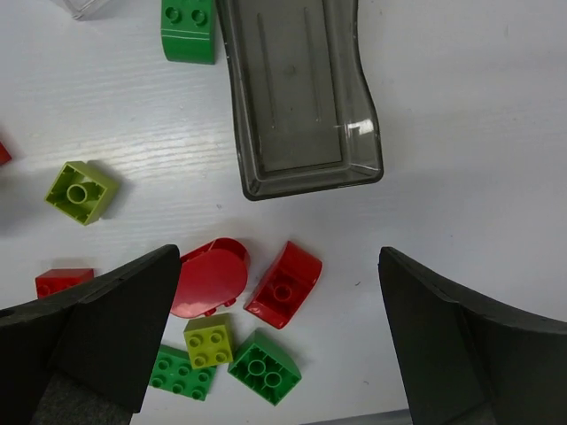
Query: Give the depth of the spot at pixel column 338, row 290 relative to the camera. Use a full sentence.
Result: The distance between the lens and the spot at pixel column 338, row 290 is 275 mm.
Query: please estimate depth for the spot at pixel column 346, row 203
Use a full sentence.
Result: From the lens, the spot at pixel column 346, row 203 is about 264 mm away.
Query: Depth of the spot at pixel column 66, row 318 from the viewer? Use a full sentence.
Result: The spot at pixel column 66, row 318 lies at roughly 77 mm from the camera.
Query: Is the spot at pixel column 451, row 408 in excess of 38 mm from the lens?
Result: yes
